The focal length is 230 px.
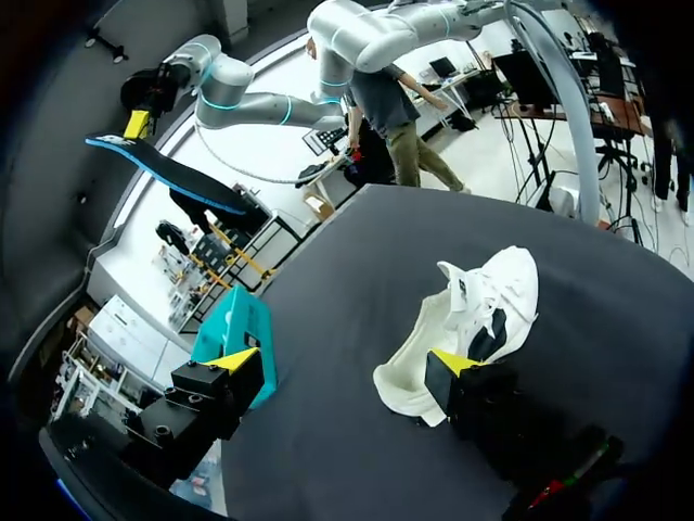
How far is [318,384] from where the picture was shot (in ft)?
1.376

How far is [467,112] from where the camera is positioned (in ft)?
9.397

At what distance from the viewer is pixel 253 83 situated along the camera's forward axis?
2.271m

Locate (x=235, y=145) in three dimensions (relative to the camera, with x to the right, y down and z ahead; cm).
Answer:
(-150.0, -164.8, 257.4)

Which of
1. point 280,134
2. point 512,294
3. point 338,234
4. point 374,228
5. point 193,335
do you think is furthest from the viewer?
point 193,335

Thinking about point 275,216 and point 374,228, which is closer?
point 374,228

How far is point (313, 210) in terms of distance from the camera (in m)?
2.810

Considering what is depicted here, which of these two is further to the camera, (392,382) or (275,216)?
(275,216)

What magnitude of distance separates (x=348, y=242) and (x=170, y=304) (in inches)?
141.21

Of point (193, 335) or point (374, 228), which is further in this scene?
point (193, 335)

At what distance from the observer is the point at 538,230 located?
303 mm

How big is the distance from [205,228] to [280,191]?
55.65 inches

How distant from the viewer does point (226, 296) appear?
0.757 metres

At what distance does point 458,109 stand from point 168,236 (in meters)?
5.085

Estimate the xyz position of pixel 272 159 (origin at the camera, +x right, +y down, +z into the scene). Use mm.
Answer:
(-998, -1475, 2802)

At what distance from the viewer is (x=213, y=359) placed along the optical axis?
703 mm

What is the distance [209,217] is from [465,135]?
3659 millimetres

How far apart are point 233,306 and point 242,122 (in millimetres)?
513

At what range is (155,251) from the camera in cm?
267.4

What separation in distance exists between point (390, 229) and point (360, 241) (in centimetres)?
11.3

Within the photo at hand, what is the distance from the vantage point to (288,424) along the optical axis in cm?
38.0

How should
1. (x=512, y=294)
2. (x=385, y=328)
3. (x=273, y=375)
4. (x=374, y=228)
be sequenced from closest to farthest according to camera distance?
1. (x=512, y=294)
2. (x=385, y=328)
3. (x=273, y=375)
4. (x=374, y=228)

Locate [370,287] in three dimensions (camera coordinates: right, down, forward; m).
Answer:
(0.059, 0.049, 0.531)
